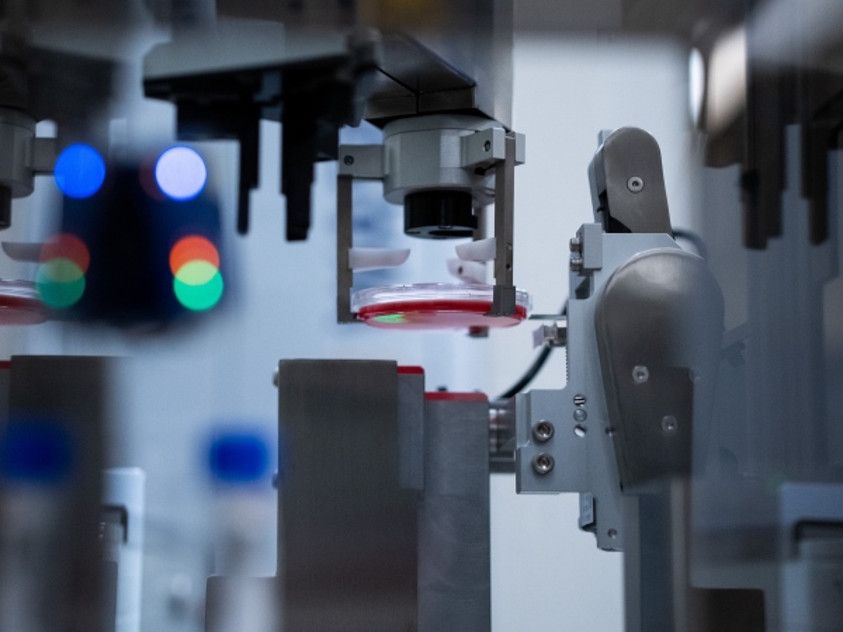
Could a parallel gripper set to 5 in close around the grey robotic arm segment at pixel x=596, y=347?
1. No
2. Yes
2
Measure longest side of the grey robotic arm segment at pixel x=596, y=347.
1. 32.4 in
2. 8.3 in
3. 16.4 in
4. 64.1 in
2
